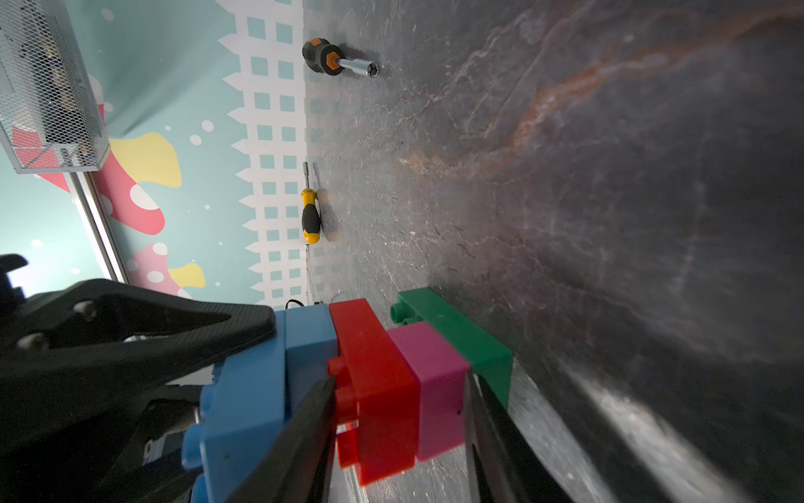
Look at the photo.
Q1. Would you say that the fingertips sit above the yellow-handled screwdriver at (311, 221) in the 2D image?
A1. no

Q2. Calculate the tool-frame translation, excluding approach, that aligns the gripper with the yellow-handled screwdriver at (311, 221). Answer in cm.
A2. left by 15.6 cm, down by 10.3 cm

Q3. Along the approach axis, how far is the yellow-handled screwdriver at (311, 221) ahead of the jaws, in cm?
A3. 40.3 cm

